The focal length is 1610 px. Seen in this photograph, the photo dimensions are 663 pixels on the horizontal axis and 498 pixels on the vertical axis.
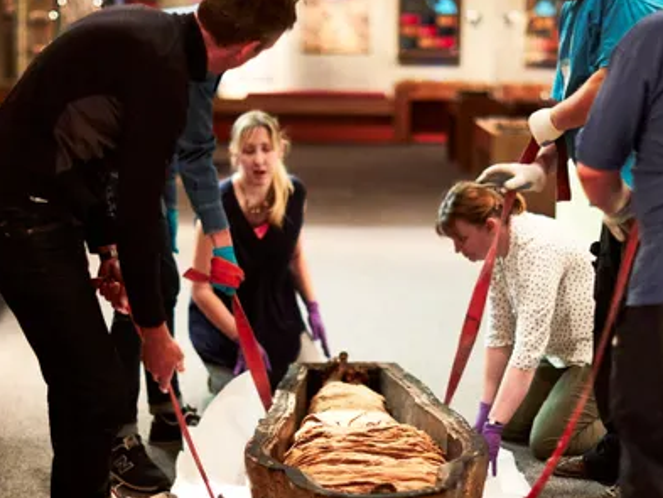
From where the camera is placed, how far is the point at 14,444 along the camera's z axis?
516 cm

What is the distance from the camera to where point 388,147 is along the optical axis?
56.8 ft

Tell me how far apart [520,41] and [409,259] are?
9942mm

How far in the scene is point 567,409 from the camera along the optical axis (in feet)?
16.2

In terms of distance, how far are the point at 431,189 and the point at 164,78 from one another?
9.87 m

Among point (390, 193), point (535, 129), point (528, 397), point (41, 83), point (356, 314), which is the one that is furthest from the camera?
point (390, 193)

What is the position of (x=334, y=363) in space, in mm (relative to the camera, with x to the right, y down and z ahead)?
(9, 317, 4433)

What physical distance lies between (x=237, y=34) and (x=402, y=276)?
5.30 metres

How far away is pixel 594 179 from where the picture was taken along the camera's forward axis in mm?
2960

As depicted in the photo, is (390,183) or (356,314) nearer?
(356,314)

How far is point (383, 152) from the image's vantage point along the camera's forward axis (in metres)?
16.6

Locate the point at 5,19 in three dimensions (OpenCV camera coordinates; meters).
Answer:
(-3.64, -2.57, 18.22)

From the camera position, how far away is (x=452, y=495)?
3.23 m

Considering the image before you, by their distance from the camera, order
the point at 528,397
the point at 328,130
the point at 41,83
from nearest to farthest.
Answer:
the point at 41,83 → the point at 528,397 → the point at 328,130

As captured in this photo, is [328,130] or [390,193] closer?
[390,193]

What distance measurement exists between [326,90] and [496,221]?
14.5 metres

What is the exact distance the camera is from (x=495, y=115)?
1506 cm

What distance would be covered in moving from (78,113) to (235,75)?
43.6 ft

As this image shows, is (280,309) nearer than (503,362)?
No

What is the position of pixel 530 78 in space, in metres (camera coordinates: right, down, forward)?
(2.31, -1.98, 18.74)

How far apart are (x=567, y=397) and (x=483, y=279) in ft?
2.69

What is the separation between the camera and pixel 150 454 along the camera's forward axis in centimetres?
503

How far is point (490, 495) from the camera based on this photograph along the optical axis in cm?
431
